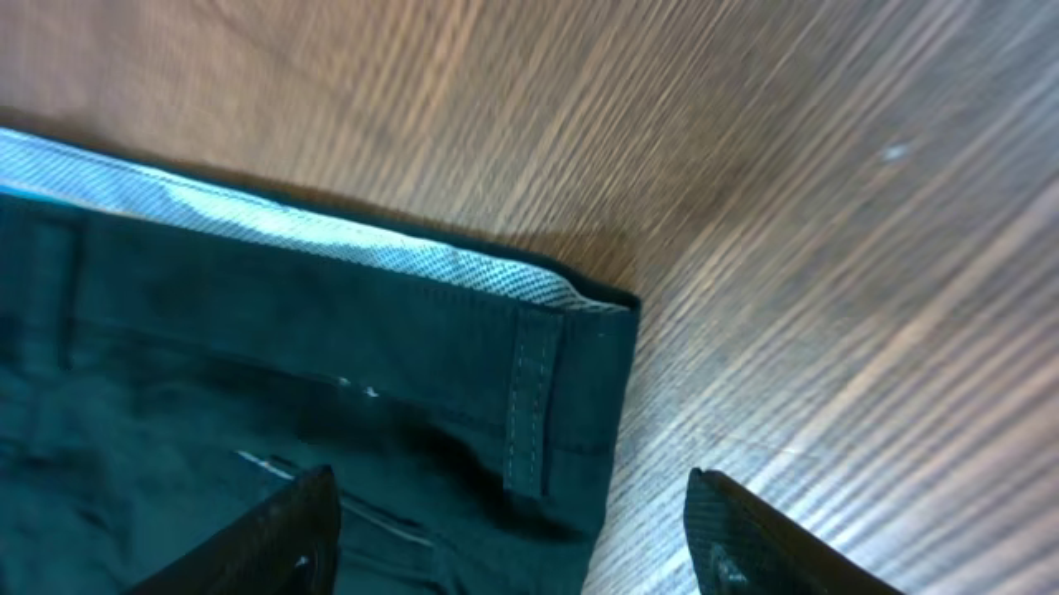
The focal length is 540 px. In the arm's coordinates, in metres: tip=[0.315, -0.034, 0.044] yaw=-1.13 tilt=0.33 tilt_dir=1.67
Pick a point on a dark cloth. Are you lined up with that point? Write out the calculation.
Dark cloth: pixel (204, 347)
Where the gripper would land: (572, 396)
Error right in the picture ≈ -0.113 m
Error up in the picture ≈ -0.003 m
Picture right, in the arm's axes = (cos(yaw), sin(yaw)) = (cos(-1.13), sin(-1.13)) = (0.427, -0.904)
Picture up, in the arm's axes = (-sin(yaw), cos(yaw)) = (0.904, 0.427)
Move = error right * picture right + error up * picture up = -0.113 * (0.427, -0.904) + (-0.003) * (0.904, 0.427) = (-0.051, 0.101) m
Target = tip + move = (0.315, -0.034) + (-0.051, 0.101) = (0.264, 0.067) m
Length of the move = sqrt((-0.051)^2 + 0.101^2) = 0.113 m
Lined up (within 0.02 m)? 0.113 >= 0.02, so no
